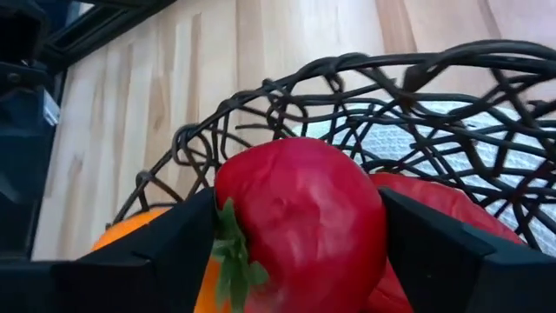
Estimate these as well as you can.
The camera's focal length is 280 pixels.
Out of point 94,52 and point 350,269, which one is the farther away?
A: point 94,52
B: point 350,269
A
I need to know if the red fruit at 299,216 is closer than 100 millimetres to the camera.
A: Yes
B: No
A
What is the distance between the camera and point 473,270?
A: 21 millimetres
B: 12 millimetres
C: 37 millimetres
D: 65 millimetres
D
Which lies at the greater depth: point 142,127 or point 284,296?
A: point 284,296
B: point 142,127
B
